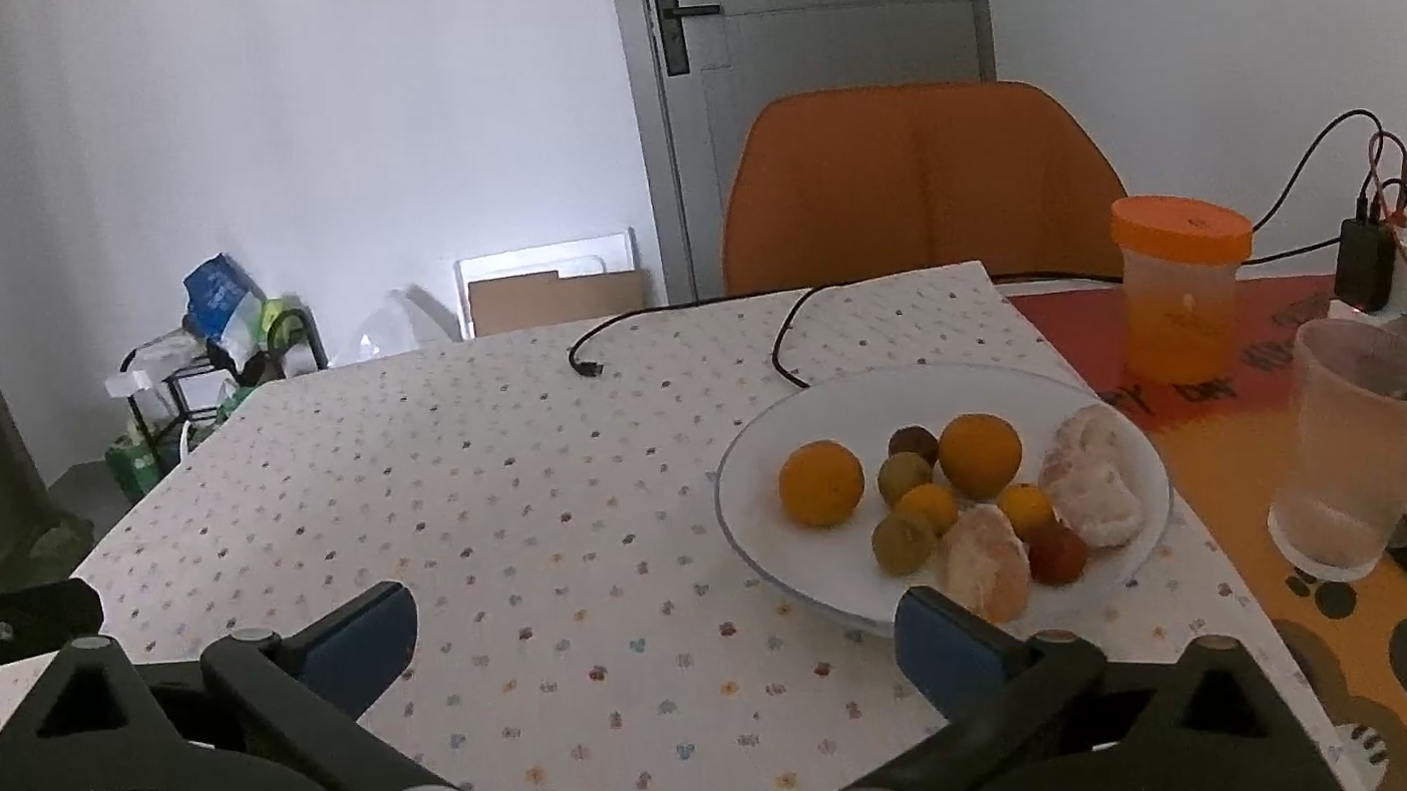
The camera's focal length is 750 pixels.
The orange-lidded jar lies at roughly 0.361m from the camera.
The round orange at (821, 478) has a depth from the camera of 0.333m.
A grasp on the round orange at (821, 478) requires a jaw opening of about 0.039m.
